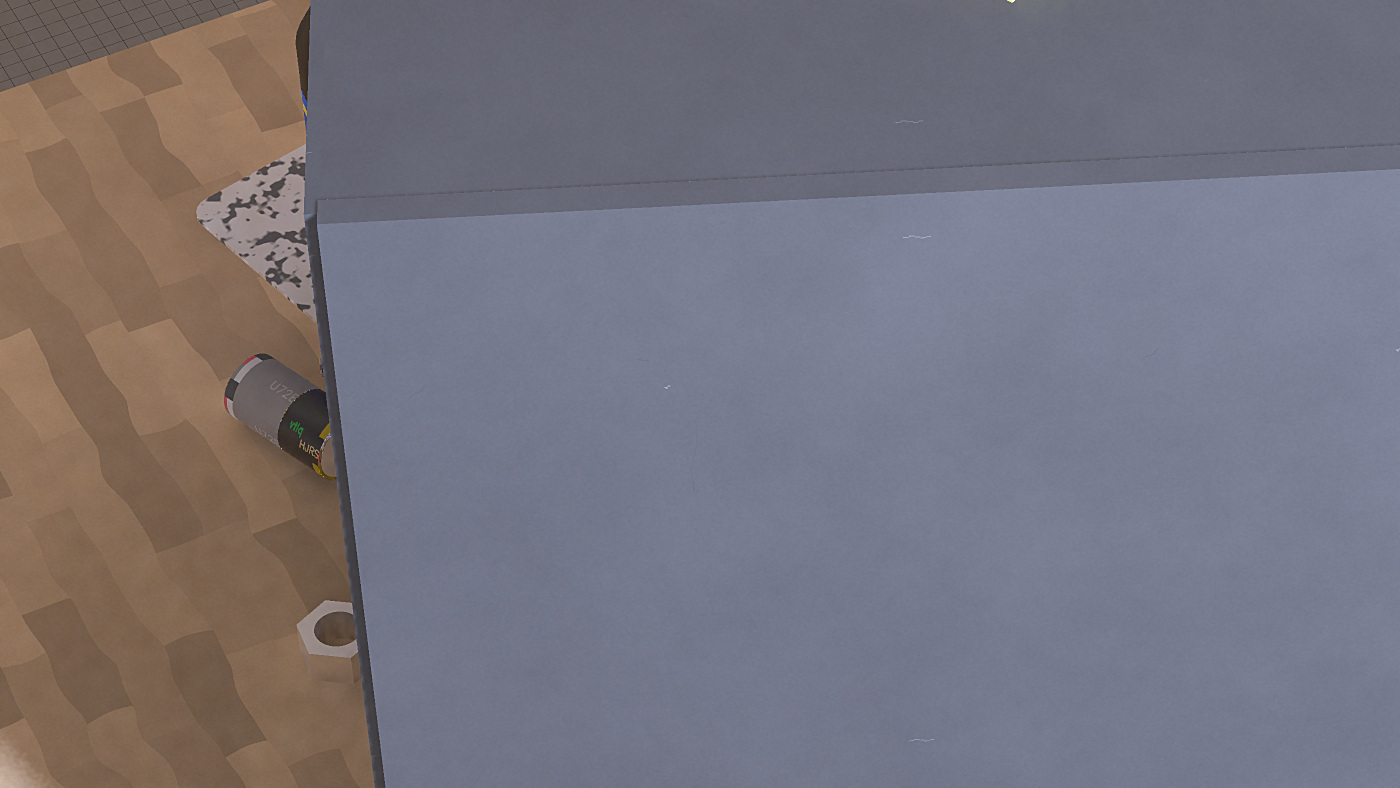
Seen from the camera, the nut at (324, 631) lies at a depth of 1.73 m.
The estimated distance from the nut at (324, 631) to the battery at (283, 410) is 0.10 m.
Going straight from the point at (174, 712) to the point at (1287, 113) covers 0.58 m.
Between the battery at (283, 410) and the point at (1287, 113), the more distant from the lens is the battery at (283, 410).
